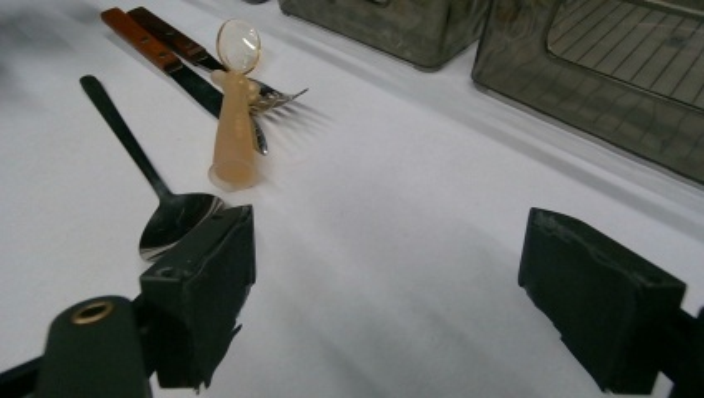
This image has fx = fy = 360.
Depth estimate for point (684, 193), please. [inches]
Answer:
6
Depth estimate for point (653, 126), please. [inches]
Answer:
6
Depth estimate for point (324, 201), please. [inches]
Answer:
6
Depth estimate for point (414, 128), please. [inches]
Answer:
7
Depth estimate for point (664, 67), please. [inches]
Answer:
8
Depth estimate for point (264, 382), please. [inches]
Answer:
4
